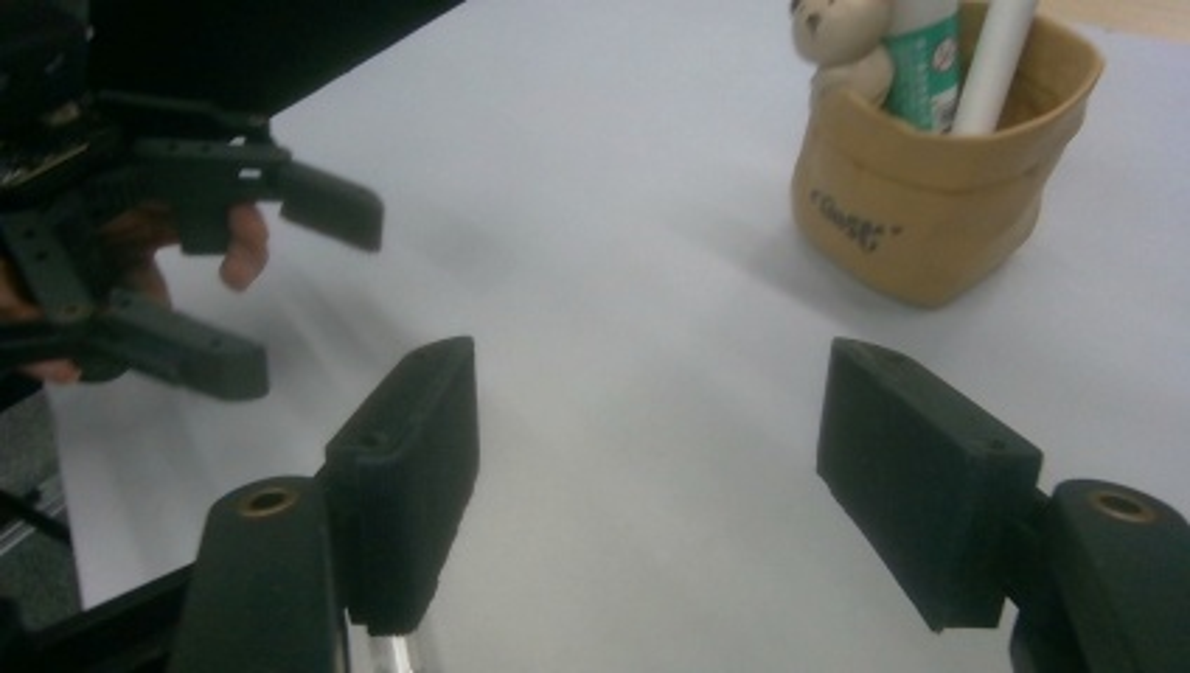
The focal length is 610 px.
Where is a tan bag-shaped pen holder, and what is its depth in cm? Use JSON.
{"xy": [916, 203], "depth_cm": 18.9}
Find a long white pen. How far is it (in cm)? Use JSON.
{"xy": [1003, 49], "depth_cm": 18.1}
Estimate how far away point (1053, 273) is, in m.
0.223
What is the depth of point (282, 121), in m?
0.425
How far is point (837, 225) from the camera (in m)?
0.222
